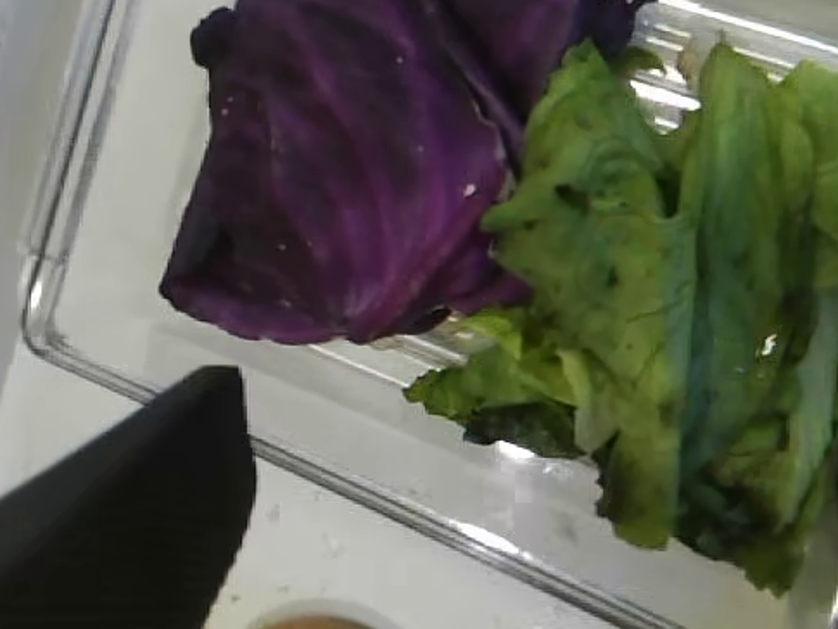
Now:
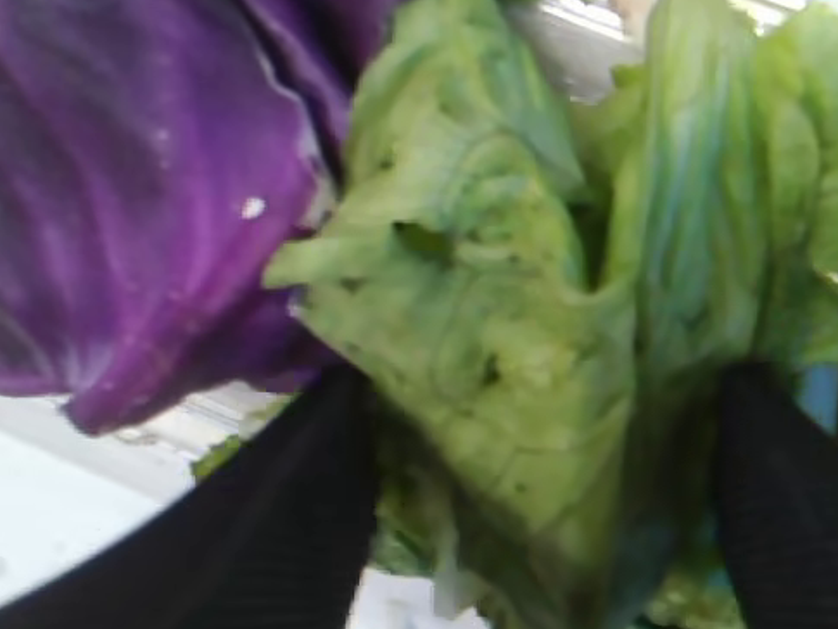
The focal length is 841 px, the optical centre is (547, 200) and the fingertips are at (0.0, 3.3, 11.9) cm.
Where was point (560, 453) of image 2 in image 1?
[652, 314]
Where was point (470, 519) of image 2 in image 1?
[599, 374]
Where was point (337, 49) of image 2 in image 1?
[515, 101]
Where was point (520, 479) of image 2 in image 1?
[629, 341]
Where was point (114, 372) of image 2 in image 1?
[382, 295]
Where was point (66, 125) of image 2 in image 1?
[363, 144]
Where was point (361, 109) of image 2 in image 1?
[530, 131]
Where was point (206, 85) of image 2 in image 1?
[444, 120]
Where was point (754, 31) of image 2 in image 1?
[768, 81]
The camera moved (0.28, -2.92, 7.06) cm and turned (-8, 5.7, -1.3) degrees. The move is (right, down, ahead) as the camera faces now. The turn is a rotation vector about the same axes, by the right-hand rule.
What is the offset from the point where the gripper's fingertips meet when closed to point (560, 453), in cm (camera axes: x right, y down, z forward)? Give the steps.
Match in image 1: (652, 314)
Lens distortion: small
Corrected for the turn = (652, 314) rotated by (8, -5.7, 1.3) degrees = (566, 197)
Parallax in y = 197 - 453 = -256 px
Pixels from centre = 197 - 200 = -3 px
Depth = (focal length · move down - pixels from centre · move ahead) / parallax = (841 · (-2.92) - (-3) · 7.06) / (-256) = (-2455.72 - (-21.18)) / (-256) = -2434.54 / (-256) = 9.5 cm
Right of the camera = (x - centre x) · depth / focal length = (560 - 547) · 9.5 / 841 = 0.1 cm
Down from the camera = (y - centre y) · depth / focal length = (453 - 200) · 9.5 / 841 = 2.9 cm
From the fingertips = (right, down, depth) - fingertips = (0.1, 2.9, 9.5) - (0.0, 3.3, 11.9) = (0.1, -0.4, -2.4) cm
Would the fingertips close on that exact spot? maybe
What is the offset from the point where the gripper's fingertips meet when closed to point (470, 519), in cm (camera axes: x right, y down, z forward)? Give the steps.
Match in image 1: (599, 374)
Lens distortion: small
Corrected for the turn = (599, 374) rotated by (8, -5.7, 1.3) degrees = (512, 254)
Parallax in y = 254 - 519 = -265 px
Pixels from centre = 254 - 200 = 54 px
Depth = (focal length · move down - pixels from centre · move ahead) / parallax = (841 · (-2.92) - 54 · 7.06) / (-265) = (-2455.72 - 381.24) / (-265) = -2836.96 / (-265) = 10.7 cm
Right of the camera = (x - centre x) · depth / focal length = (470 - 547) · 10.7 / 841 = -1.0 cm
Down from the camera = (y - centre y) · depth / focal length = (519 - 200) · 10.7 / 841 = 4.1 cm
From the fingertips = (right, down, depth) - fingertips = (-1.0, 4.1, 10.7) - (0.0, 3.3, 11.9) = (-1.0, 0.8, -1.2) cm
Would the fingertips close on that exact spot? yes
